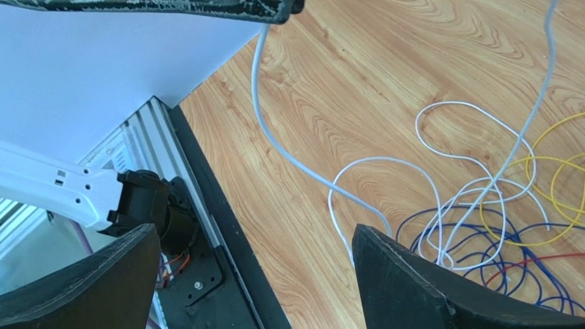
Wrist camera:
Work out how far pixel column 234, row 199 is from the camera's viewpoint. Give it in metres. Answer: 0.573 m
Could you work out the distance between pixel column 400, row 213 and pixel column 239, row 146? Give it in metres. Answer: 0.263 m
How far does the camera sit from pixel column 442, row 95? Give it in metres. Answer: 0.502 m
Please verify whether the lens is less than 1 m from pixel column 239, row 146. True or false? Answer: true
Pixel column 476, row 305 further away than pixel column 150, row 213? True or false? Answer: false
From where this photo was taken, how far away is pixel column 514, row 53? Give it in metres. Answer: 0.486 m
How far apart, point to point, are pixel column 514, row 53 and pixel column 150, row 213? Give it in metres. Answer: 0.453 m
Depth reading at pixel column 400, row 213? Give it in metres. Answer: 0.462 m
